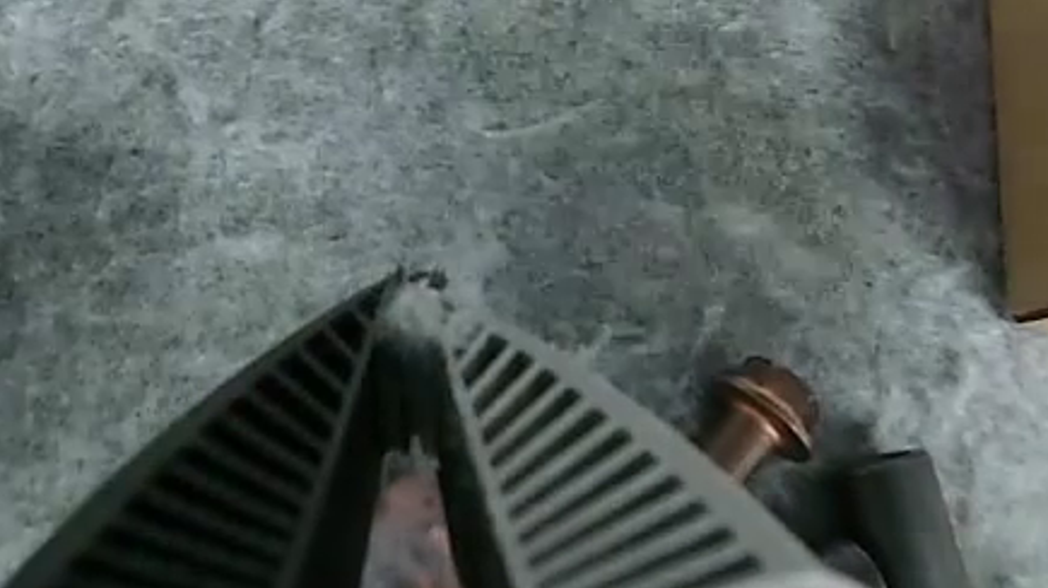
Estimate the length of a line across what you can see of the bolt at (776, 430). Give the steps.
Physical span ≈ 1.8 cm
Endpoints: (711, 400), (812, 447)
Span in the image = sqrt((812 - 711)^2 + (447 - 400)^2) = 111 px
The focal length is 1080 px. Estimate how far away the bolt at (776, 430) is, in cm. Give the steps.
Distance from the camera = focal length * physical span / span in the image = 1080 * 1.8 / 111 = 17.5 cm
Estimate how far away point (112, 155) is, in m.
0.18
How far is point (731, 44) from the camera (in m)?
0.22
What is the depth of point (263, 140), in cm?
19.2
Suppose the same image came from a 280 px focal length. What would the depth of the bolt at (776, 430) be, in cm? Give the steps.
Distance from the camera = focal length * physical span / span in the image = 280 * 1.8 / 111 = 4.5 cm
